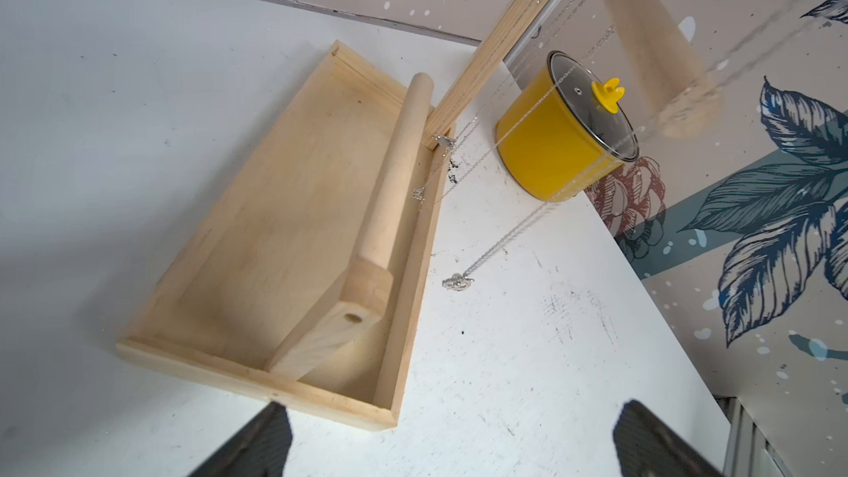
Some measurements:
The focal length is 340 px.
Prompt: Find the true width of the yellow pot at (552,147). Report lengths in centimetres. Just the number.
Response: 15.2

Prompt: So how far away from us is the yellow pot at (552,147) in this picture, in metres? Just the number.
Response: 0.426

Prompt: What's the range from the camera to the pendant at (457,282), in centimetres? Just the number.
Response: 34.0

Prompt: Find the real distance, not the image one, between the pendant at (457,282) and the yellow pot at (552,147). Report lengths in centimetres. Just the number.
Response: 20.7

